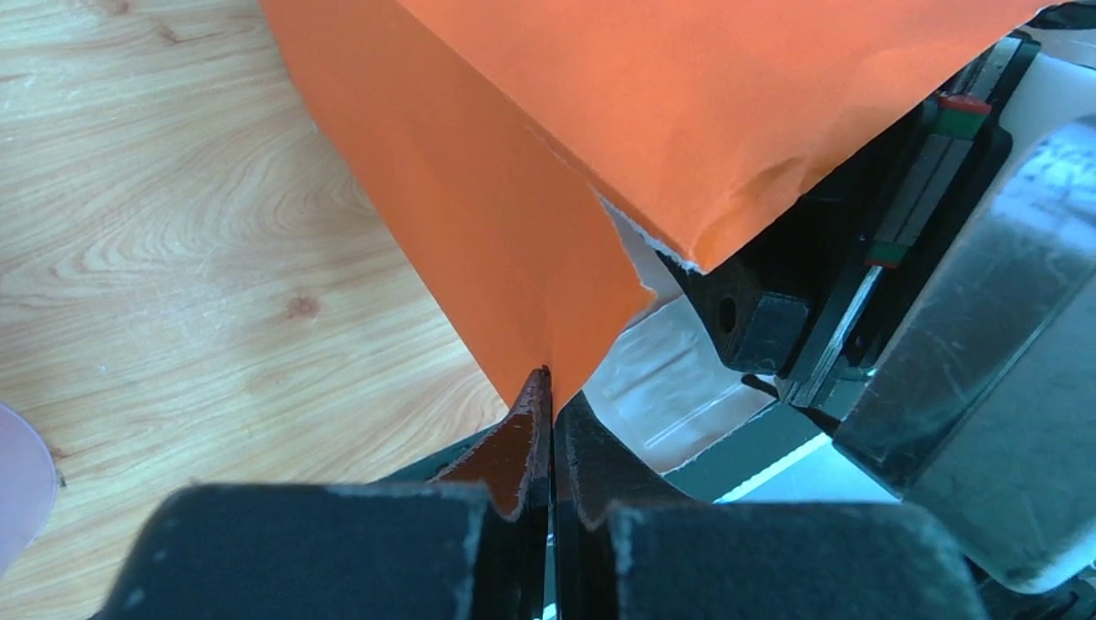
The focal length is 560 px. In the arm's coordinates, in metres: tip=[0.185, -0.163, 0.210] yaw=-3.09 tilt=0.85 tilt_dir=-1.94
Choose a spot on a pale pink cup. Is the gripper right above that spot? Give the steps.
Pale pink cup: at (29, 477)
Going straight down, the gripper lands at: (408, 300)
Gap right in the picture: about -0.180 m
Gap up in the picture: about -0.078 m
Picture right, in the arm's axes = (cos(yaw), sin(yaw)) = (cos(-3.09), sin(-3.09)) = (-0.999, -0.052)
Picture up, in the arm's axes = (-sin(yaw), cos(yaw)) = (0.052, -0.999)
Move = gap right * picture right + gap up * picture up = -0.180 * (-0.999, -0.052) + (-0.078) * (0.052, -0.999) = (0.176, 0.087) m
Goal = tip + move = (0.185, -0.163) + (0.176, 0.087) = (0.361, -0.076) m
Length of the move = sqrt(0.176^2 + 0.087^2) = 0.196 m
Lined up (within 0.02 m)? 0.196 >= 0.02, so no
